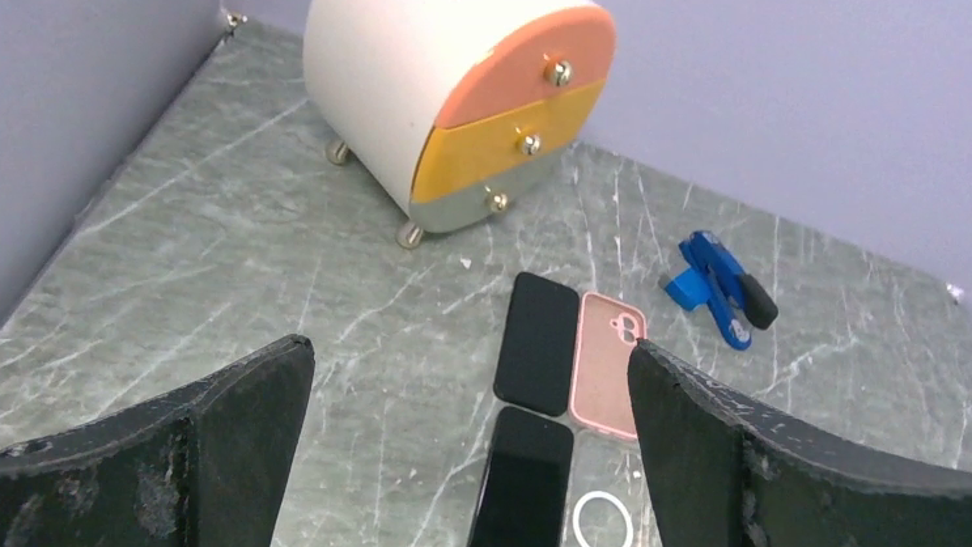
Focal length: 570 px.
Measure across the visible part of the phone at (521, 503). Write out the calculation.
True size ≈ 7.2 cm
Edges: (478, 494), (563, 513)
Size in the image = √((563 - 478)² + (513 - 494)²) = 87 px
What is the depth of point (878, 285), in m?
0.825
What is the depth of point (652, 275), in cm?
66.8
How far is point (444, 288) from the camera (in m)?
0.552
